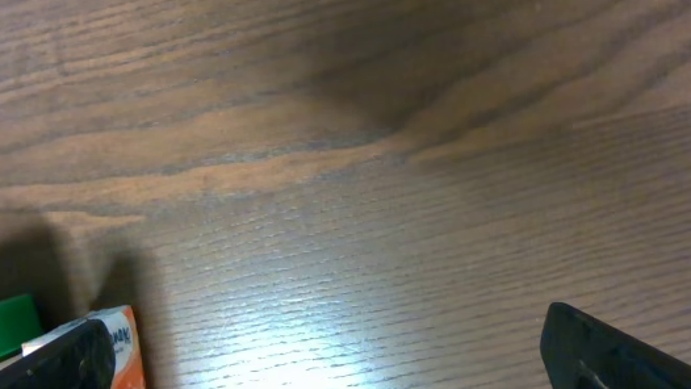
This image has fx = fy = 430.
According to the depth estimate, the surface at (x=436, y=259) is 21.2 centimeters from the camera.
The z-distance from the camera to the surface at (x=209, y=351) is 21.5 centimeters.
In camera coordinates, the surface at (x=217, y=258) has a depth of 21.5 centimeters.
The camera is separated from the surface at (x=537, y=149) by 21.0 centimeters.
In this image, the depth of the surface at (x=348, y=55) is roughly 21.2 centimeters.
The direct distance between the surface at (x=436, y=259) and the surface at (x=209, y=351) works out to 12.5 centimeters.
